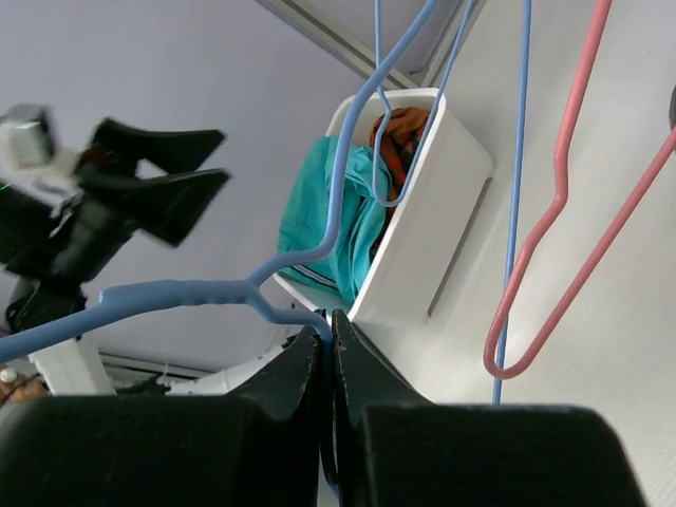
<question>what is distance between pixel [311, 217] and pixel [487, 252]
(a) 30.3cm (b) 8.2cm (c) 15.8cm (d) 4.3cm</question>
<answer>a</answer>
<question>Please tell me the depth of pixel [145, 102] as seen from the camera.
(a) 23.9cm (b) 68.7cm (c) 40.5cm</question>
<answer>b</answer>
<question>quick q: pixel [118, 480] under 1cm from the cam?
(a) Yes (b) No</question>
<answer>b</answer>
